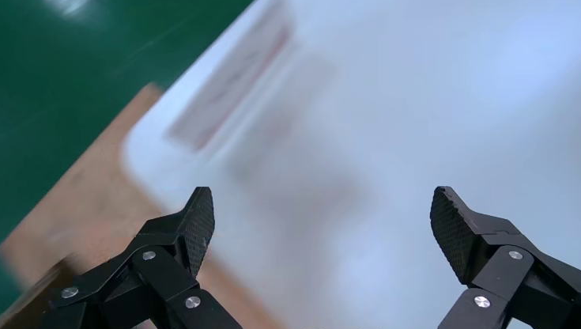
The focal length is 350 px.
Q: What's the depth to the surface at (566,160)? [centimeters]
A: 42 centimeters
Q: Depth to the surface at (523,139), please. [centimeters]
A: 42 centimeters
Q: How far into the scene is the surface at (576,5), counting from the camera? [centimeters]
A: 44 centimeters
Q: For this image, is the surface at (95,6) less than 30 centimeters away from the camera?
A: no
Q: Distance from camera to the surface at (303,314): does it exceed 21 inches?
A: no
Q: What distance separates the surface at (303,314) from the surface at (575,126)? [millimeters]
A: 408 millimeters
